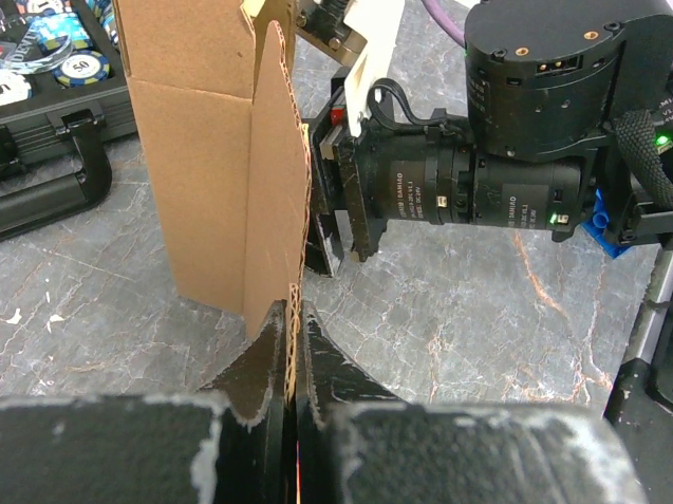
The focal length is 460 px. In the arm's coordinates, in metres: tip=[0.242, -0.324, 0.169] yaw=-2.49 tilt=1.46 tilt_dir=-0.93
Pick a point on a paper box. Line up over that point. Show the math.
Paper box: at (207, 53)
Where the gripper would land: (266, 425)
Offset right in the picture ≈ -0.034 m
Offset up in the picture ≈ 0.080 m
Picture right, in the arm's axes = (cos(yaw), sin(yaw)) = (cos(-2.49), sin(-2.49)) = (-0.795, -0.606)
Picture up, in the arm's axes = (-sin(yaw), cos(yaw)) = (0.606, -0.795)
Move = offset right · picture right + offset up · picture up = -0.034 · (-0.795, -0.606) + 0.080 · (0.606, -0.795) = (0.076, -0.043) m
New position = tip + move = (0.242, -0.324) + (0.076, -0.043) = (0.318, -0.367) m
Length of the move = √(0.076² + (-0.043)²) = 0.087 m
Lined up before the move (within 0.02 m)? 0.087 ≥ 0.02, so no
